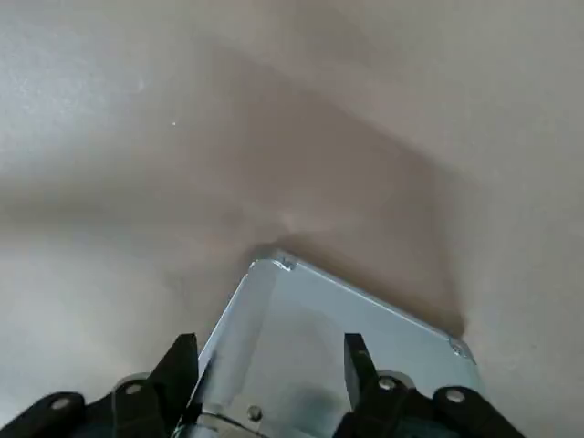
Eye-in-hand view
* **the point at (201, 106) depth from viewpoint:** 19 centimetres
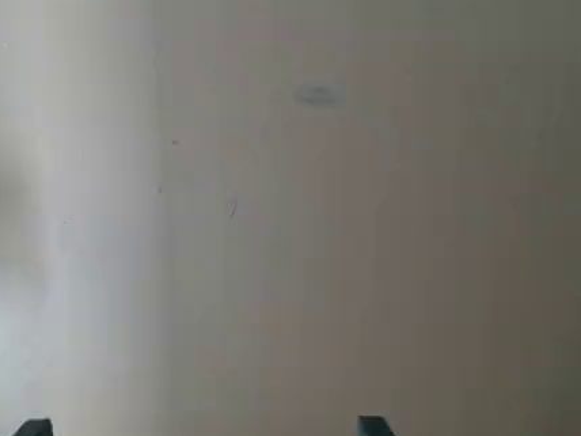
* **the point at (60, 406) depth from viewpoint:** 60 centimetres
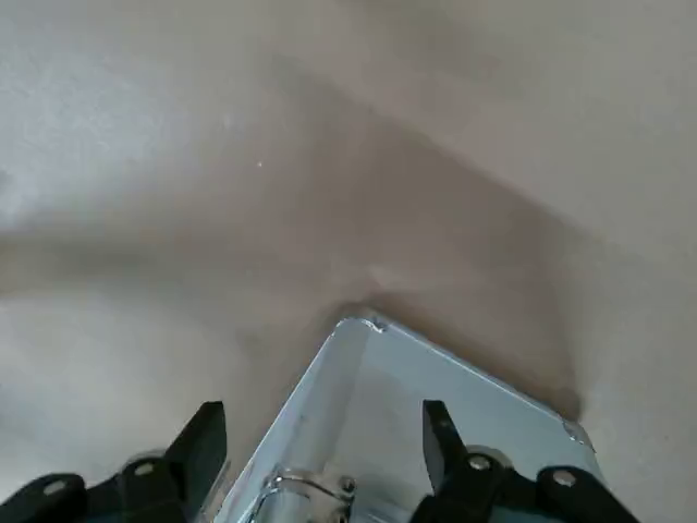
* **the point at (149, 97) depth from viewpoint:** 22 centimetres
